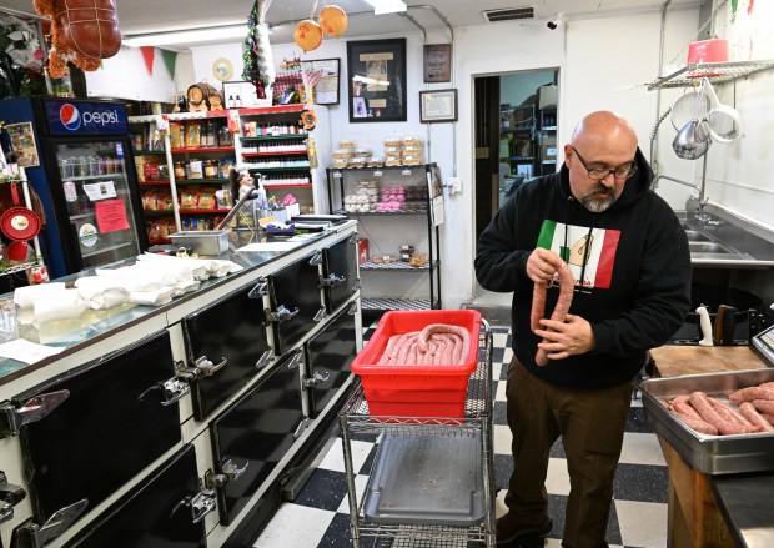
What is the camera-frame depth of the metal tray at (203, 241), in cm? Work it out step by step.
Edges: (171, 243), (230, 243)
True span across the line of sight ~ 30.0 cm
Span in the image = 230 - 171 = 59 px
Focal length ~ 550 px
Distance = focal length * true span / span in the image = 550 * 30.0 / 59 = 279.7 cm
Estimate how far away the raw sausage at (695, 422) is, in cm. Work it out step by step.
Edges: (675, 407), (713, 435)
True span across the line of sight ~ 13.2 cm
Span in the image = sqrt((713 - 675)**2 + (435 - 407)**2) = 47 px
Distance = focal length * true span / span in the image = 550 * 13.2 / 47 = 154.5 cm
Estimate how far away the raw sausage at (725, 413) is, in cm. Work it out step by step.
Edges: (692, 392), (745, 433)
True span across the line of sight ~ 19.1 cm
Span in the image = sqrt((745 - 692)**2 + (433 - 392)**2) = 67 px
Distance = focal length * true span / span in the image = 550 * 19.1 / 67 = 156.8 cm
